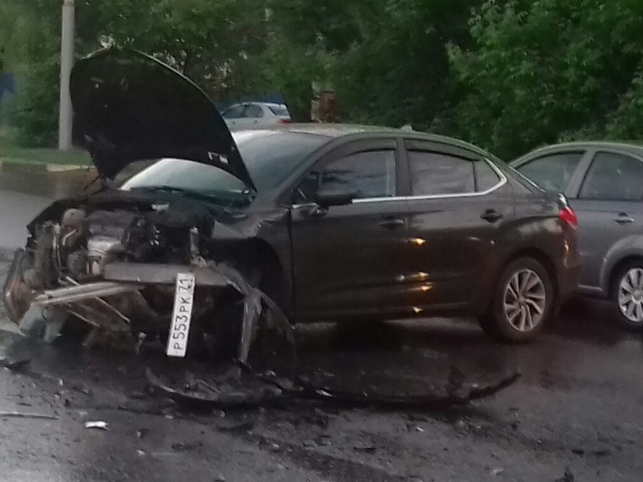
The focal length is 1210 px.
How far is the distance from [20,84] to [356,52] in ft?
43.0

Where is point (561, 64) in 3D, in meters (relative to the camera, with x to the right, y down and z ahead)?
(3.36, -2.49, 17.01)

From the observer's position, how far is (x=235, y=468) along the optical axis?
18.3 ft

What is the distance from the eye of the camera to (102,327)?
24.8 feet

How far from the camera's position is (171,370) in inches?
290

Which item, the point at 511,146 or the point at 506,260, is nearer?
the point at 506,260

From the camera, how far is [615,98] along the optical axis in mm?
16897

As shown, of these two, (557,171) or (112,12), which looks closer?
(557,171)

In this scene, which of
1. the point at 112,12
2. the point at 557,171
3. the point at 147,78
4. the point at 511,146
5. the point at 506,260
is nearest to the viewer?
the point at 147,78

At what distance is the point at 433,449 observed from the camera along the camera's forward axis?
6.11 meters

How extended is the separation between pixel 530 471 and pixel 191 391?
6.72 ft

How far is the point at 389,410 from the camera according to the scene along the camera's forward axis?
686 cm

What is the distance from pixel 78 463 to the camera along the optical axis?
5.56 m

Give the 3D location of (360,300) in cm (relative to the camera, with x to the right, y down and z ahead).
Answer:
(26, 40, 812)

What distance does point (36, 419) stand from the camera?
6.24 m

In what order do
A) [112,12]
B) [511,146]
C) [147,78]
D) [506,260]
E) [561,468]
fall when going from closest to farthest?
[561,468], [147,78], [506,260], [511,146], [112,12]

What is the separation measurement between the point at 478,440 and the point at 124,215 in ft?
8.78

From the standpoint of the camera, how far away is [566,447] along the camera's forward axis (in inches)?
249

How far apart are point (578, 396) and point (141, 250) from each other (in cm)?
286

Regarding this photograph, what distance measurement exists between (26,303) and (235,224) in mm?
1571

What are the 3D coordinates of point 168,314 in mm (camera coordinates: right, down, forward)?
(-945, 454, 7412)

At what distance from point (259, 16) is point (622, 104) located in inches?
519

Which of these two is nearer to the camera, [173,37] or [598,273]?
[598,273]
